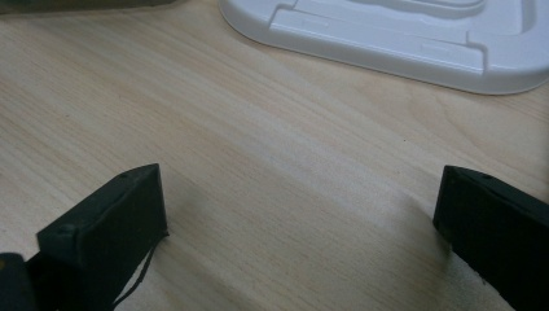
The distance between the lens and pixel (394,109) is 11.9 centimetres.
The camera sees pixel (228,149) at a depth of 11.1 centimetres.
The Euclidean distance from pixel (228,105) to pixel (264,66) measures 2.7 centimetres.
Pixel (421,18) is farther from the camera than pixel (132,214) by 6.9 centimetres.
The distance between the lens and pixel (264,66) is 13.0 centimetres.
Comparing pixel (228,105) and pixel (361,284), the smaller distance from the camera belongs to pixel (361,284).
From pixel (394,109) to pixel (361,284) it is 7.2 centimetres.
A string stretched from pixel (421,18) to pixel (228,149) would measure 11.3 centimetres.
